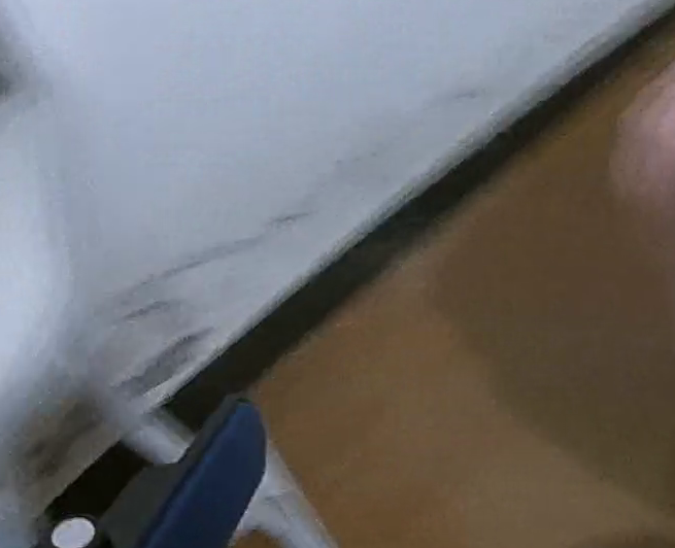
What's the 3D distance point (350, 481) to point (276, 447)? A rough figure will do.
6 inches.
Along the viewing direction, how far away is point (547, 258)? A rough figure will do.
39 inches.
If I drew a straight line from point (547, 258) to point (345, 493), how long would it be? A rough figure will do.
20 inches.
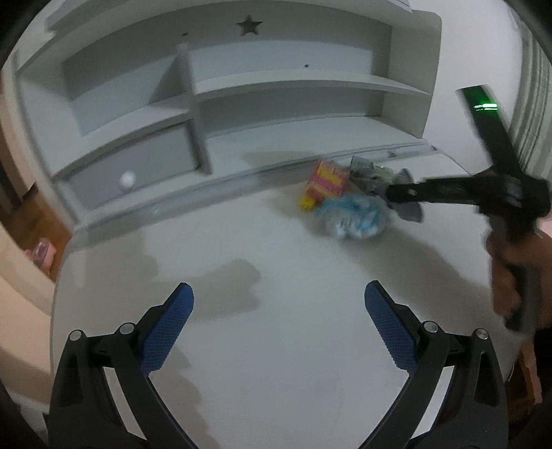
What's the 3D distance point (207, 105) to point (334, 282)? A rough figure will do.
14 inches.
Along the viewing direction, how far away is point (176, 195)? A rough figure will do.
11 inches.
If I drew a straight line from point (176, 195) to point (326, 381), how long would it be? A rough figure will do.
11 inches.
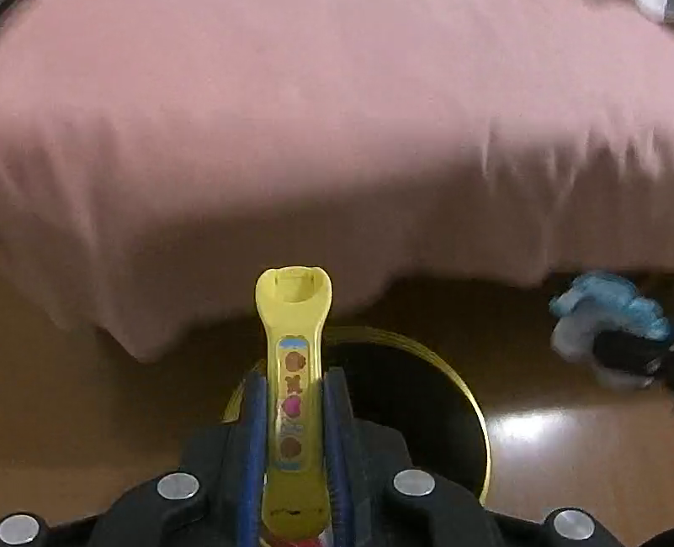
What's the 3D distance point (224, 474) to point (167, 225)? A rough figure will do.
14 inches.
Along the viewing direction, how far away is point (29, 418)? A rough figure will do.
25 inches.
If I drew a straight line from point (29, 418) to point (78, 367), how long would it be? A rough figure will do.
4 inches.
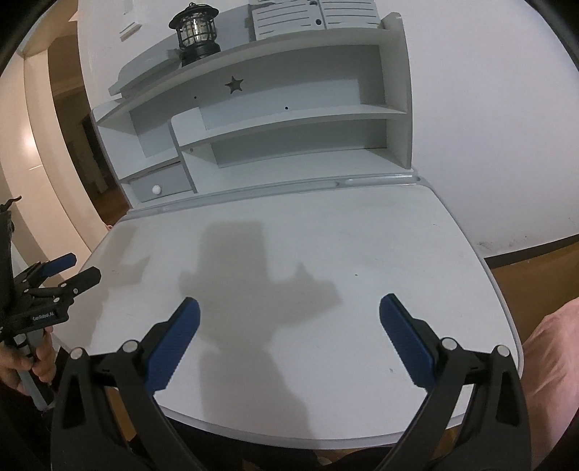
What's the 3D distance point (417, 329) to point (398, 287)? A rough figure will do.
6 inches.
Along the viewing direction, how far away is point (276, 205)? A rough figure will do.
15 inches.
If I drew a straight line from point (159, 149) to point (276, 205), how long would it be? A rough figure will do.
19 inches.
